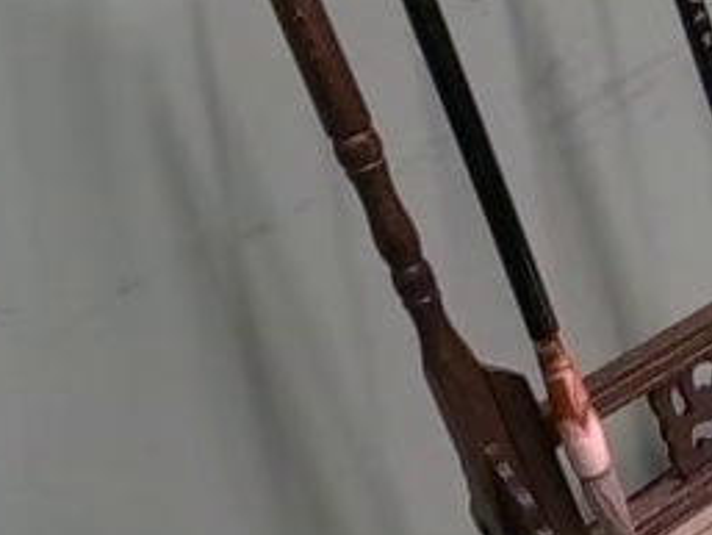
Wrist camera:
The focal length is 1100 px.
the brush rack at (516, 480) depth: 14.6 inches
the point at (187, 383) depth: 19.0 inches
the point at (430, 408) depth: 20.6 inches
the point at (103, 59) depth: 17.7 inches
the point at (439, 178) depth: 19.6 inches
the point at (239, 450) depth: 19.5 inches
